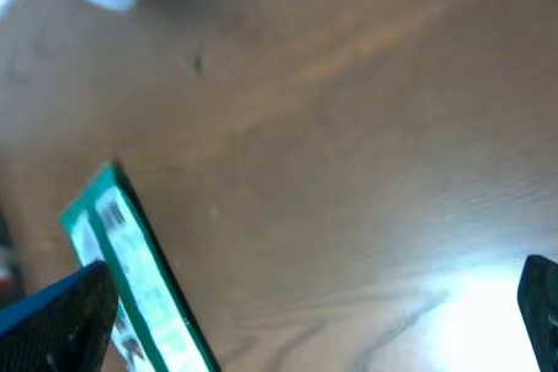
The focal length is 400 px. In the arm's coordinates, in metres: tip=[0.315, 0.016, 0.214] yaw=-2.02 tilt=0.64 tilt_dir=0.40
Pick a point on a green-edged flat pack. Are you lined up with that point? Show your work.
Green-edged flat pack: at (131, 254)
Going straight down, the gripper lands at: (458, 192)
Gap right in the image ~ -0.339 m
Gap up in the image ~ -0.090 m
Image right, in the arm's axes = (cos(yaw), sin(yaw)) = (cos(-2.02), sin(-2.02)) = (-0.434, -0.901)
Image up, in the arm's axes = (-sin(yaw), cos(yaw)) = (0.901, -0.434)
Move = gap right * image right + gap up * image up = -0.339 * (-0.434, -0.901) + (-0.090) * (0.901, -0.434) = (0.066, 0.344) m
Goal = tip + move = (0.315, 0.016) + (0.066, 0.344) = (0.381, 0.360) m
Length of the move = sqrt(0.066**2 + 0.344**2) = 0.350 m
Lined up (within 0.02 m)? 0.350 >= 0.02, so no
